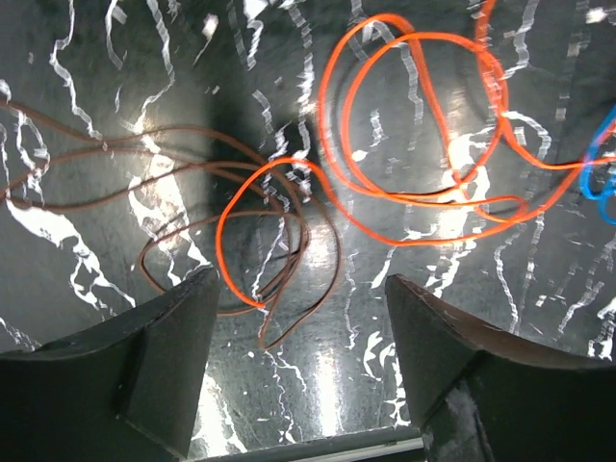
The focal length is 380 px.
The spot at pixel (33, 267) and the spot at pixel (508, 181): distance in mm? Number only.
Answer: 257
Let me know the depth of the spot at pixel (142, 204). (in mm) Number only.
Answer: 184
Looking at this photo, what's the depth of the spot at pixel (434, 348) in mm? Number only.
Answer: 99
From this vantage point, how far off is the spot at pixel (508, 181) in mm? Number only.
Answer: 211
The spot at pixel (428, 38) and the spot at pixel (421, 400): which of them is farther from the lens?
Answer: spot at pixel (428, 38)
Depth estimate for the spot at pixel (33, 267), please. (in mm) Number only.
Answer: 187
